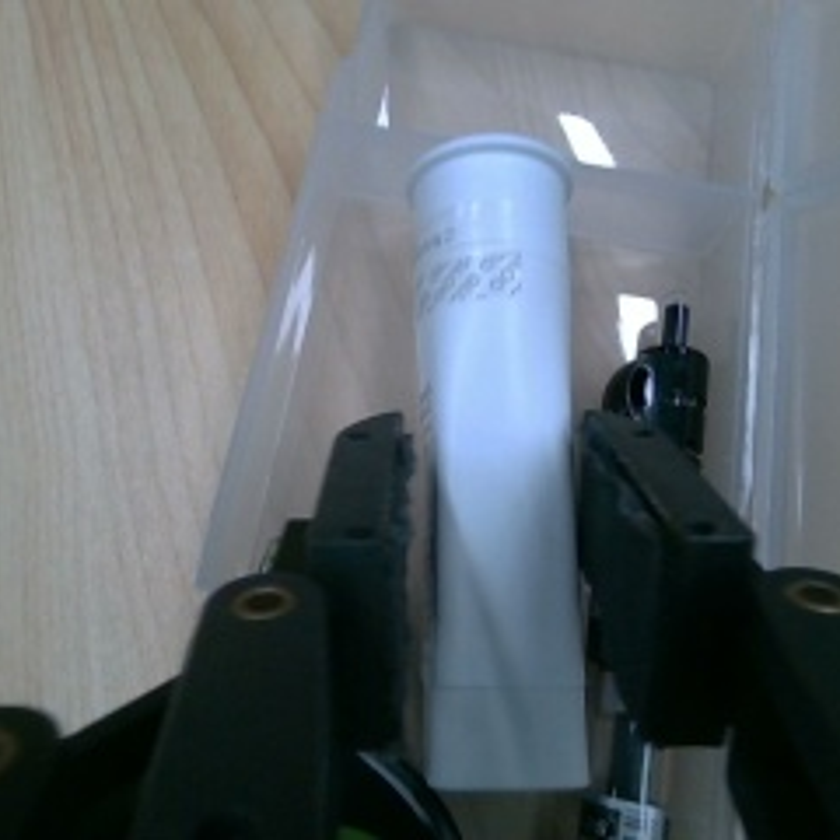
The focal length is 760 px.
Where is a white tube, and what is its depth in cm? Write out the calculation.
Location: (488, 183)
Endpoints: (488, 137), (508, 788)
Size in pixels = √((508 - 488)² + (788 - 137)²) = 651 px
Actual size ≈ 7.0 cm
Distance = focal length · actual size / size in pixels = 760 · 7.0 / 651 = 8.2 cm
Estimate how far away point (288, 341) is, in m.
0.131
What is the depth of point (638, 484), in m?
0.073
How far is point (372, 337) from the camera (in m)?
0.131
